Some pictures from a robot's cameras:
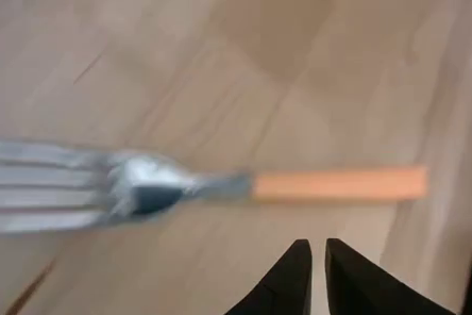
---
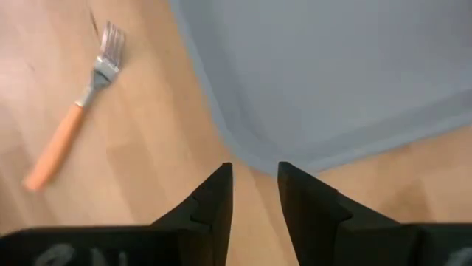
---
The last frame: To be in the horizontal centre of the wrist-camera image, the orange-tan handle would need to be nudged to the right.
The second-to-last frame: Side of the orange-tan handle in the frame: right.
